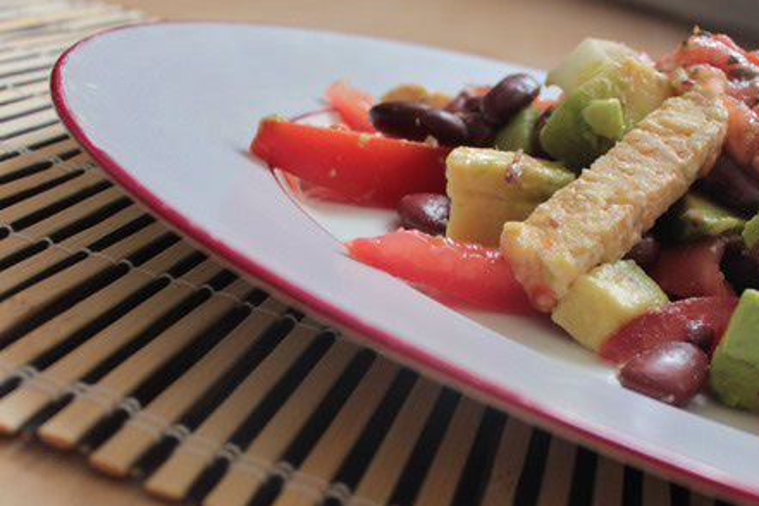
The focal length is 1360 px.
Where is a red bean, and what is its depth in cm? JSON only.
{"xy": [419, 123], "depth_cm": 28.4}
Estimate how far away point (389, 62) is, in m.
0.356
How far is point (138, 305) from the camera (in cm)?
23.0
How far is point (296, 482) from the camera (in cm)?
20.4
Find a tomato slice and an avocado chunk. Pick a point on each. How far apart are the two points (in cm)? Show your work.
Tomato slice: pixel (351, 160), depth: about 27.9 cm
Avocado chunk: pixel (603, 111), depth: about 26.8 cm
Gap in the image plane: about 5.1 cm
Depth gap = 27.9 - 26.8 = 1.1 cm
Total distance = sqrt(gap in the image plane^2 + depth gap^2) = sqrt(5.1^2 + 1.1^2) = 5.2 cm
